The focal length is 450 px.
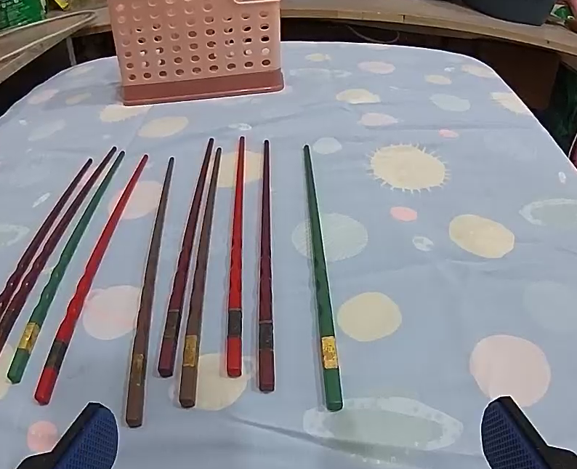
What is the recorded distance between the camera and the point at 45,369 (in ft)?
0.69

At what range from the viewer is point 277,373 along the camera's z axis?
0.706 feet

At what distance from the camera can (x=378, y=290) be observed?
0.26m

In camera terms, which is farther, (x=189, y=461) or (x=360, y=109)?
(x=360, y=109)

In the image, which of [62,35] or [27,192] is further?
[62,35]

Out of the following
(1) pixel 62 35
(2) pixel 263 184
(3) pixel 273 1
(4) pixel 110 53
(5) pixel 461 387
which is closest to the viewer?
(5) pixel 461 387

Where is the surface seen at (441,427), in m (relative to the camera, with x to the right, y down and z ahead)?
(0.071, 0.088, 0.186)

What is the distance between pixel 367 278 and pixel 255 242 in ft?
0.25

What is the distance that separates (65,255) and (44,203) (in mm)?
88

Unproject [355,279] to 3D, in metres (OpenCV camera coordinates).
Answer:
(0.039, 0.026, 0.261)

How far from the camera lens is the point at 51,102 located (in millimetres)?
519

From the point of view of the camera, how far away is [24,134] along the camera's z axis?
0.45 m

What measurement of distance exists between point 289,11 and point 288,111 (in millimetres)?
383

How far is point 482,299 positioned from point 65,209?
0.31 metres

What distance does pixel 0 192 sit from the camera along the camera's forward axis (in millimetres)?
362

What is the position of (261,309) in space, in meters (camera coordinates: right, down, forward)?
(-0.015, 0.041, 0.243)

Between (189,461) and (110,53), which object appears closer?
(189,461)

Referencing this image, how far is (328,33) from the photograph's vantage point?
758mm

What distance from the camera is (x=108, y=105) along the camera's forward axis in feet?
1.60

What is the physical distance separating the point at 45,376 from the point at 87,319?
0.150 feet

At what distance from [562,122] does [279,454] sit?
1.02 m

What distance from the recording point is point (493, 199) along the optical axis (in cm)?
32.0

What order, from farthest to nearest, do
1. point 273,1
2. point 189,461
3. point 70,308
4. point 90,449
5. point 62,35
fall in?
1. point 62,35
2. point 273,1
3. point 70,308
4. point 189,461
5. point 90,449
